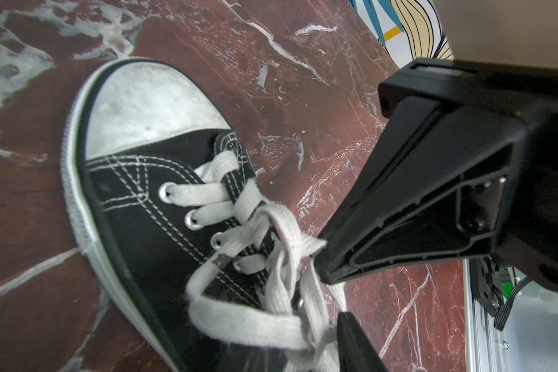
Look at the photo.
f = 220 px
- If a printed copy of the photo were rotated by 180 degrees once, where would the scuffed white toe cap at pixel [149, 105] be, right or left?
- Right.
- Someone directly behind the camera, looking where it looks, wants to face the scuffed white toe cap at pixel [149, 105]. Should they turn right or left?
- Left.
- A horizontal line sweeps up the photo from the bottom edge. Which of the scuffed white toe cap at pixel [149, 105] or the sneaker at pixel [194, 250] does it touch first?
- The sneaker.
